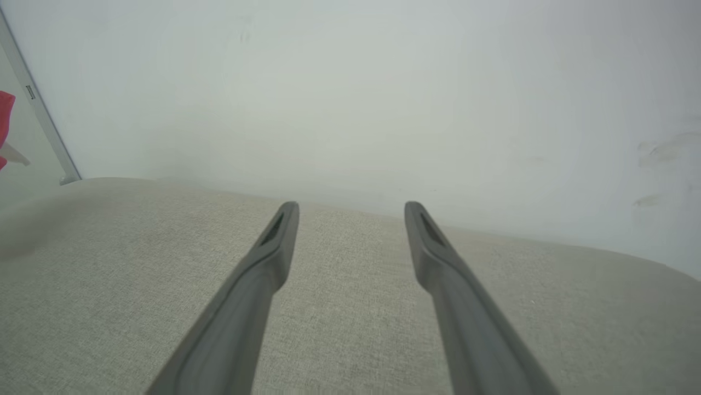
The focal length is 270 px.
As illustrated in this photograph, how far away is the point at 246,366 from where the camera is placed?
0.200ft

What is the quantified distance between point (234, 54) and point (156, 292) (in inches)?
17.58

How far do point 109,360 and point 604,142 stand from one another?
2.265 feet

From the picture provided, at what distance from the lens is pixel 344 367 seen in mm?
211

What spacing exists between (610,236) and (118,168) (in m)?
1.202

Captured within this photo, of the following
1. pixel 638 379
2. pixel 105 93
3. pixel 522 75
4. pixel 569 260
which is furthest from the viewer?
pixel 105 93

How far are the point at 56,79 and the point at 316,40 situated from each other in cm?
74.3

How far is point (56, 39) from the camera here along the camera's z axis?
0.606m

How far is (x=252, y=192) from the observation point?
0.661 m

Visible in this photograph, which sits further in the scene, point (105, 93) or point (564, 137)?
point (105, 93)

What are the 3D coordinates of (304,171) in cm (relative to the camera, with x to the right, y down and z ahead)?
(-9.7, -5.0, 59.5)

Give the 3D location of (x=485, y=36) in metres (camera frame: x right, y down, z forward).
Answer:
(0.209, -0.241, 0.404)

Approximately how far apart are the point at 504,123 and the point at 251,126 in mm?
490

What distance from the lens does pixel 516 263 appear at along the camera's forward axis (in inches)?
12.97

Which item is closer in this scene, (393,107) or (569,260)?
(569,260)

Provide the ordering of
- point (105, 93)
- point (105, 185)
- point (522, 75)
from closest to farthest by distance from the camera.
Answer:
point (522, 75) < point (105, 185) < point (105, 93)

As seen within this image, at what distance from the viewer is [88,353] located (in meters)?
0.215

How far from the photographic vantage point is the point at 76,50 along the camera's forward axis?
60.4cm

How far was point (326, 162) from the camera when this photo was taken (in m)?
0.571

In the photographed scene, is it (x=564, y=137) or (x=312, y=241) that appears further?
(x=564, y=137)

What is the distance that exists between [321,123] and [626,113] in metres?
0.509

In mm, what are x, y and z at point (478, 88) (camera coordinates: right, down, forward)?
(214, -173, 438)

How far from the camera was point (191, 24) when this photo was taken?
1.674 ft
